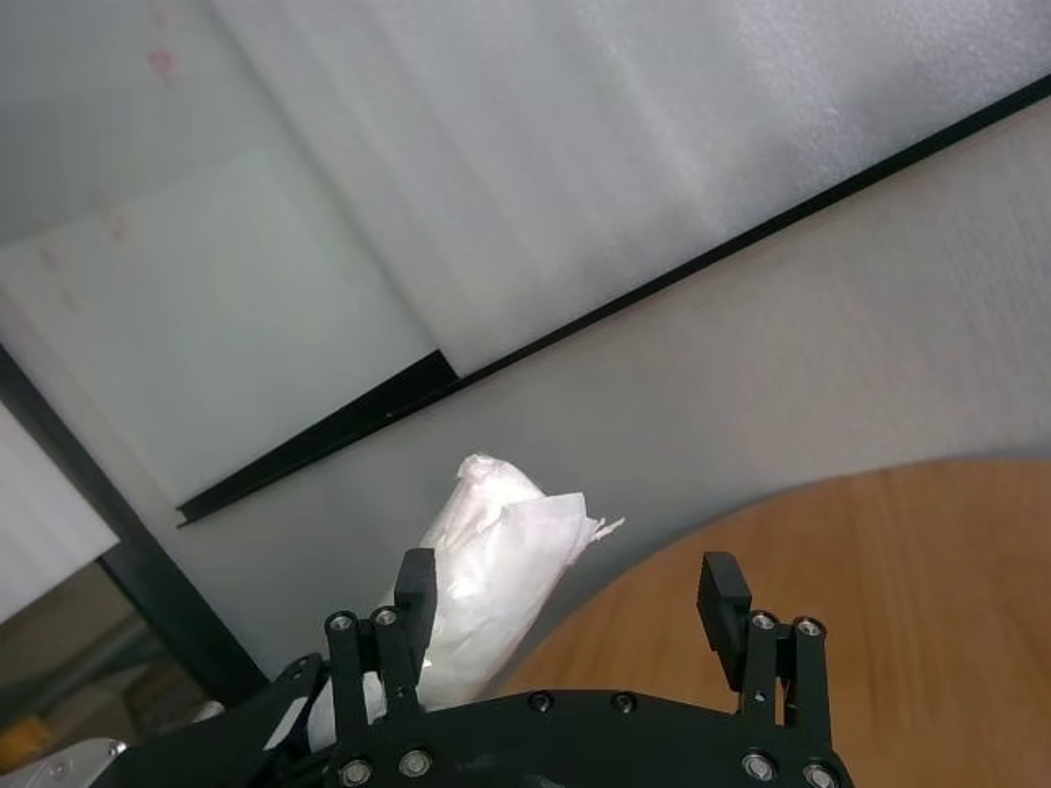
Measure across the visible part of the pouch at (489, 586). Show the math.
Real size: about 4.5 cm
Opposite edges: (426, 534), (532, 621)
Apparent size = sqrt((532 - 426)^2 + (621 - 534)^2) = 137 px
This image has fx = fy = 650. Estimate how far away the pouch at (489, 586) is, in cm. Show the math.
Distance = focal length * real size / apparent size = 650 * 4.5 / 137 = 21.4 cm
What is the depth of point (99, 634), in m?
2.588
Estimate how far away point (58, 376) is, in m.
1.802
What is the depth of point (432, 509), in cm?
103.4
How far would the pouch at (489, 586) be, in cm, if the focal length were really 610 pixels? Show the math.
Distance = focal length * real size / apparent size = 610 * 4.5 / 137 = 20.0 cm
